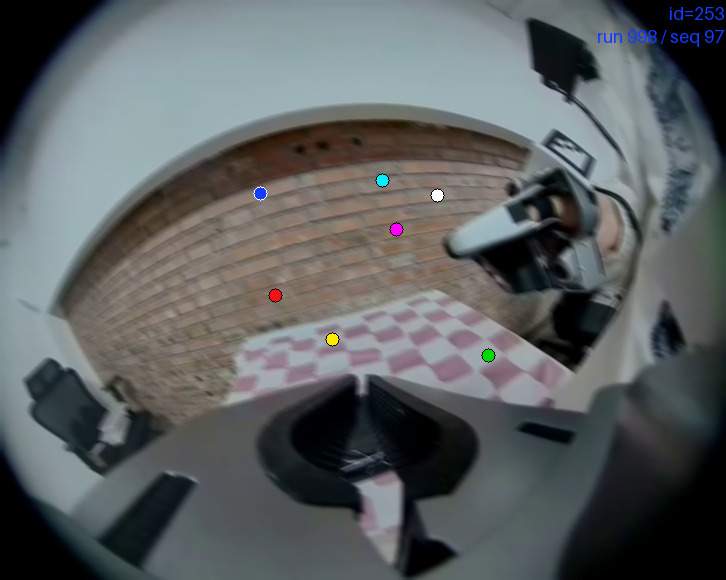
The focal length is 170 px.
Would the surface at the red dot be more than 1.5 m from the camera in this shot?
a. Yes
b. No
b
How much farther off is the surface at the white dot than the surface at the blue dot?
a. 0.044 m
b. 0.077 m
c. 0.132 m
c
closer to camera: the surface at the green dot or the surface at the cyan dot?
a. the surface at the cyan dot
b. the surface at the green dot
b
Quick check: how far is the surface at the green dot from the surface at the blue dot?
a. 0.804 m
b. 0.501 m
a
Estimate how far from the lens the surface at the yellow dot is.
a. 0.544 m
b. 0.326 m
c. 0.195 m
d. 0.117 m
a
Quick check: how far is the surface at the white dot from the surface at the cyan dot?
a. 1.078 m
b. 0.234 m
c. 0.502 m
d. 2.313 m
b
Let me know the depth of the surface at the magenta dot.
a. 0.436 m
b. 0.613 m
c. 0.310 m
b
